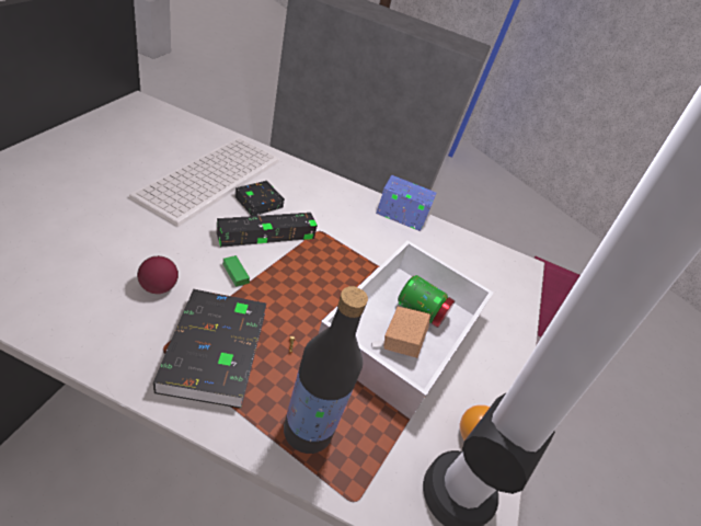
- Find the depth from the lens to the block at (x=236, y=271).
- 35 in
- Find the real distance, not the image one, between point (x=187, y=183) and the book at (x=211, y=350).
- 18 in
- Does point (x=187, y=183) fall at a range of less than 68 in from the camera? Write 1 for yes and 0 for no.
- 1
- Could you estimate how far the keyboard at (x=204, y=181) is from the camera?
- 42 in
